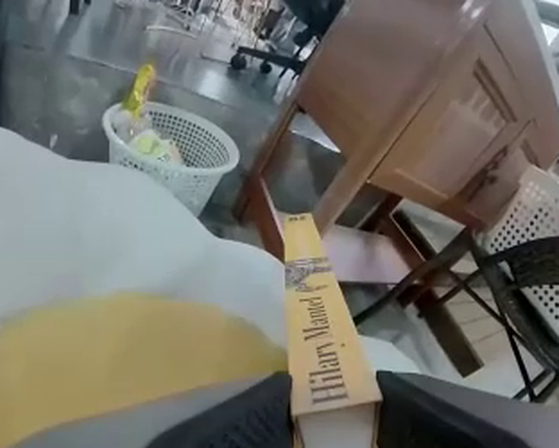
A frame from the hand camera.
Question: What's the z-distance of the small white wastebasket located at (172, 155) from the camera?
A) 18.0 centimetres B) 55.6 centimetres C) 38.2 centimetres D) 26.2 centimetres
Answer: B

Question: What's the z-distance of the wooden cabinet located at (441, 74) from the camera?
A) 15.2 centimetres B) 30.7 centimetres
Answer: B

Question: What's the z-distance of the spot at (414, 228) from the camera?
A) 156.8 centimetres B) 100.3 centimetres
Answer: B

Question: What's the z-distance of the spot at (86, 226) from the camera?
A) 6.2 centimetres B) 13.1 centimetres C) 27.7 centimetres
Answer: C

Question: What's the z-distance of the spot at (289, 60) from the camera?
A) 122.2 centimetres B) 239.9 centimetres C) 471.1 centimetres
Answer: A

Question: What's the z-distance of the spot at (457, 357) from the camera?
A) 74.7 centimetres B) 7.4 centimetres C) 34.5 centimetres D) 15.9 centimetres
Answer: A

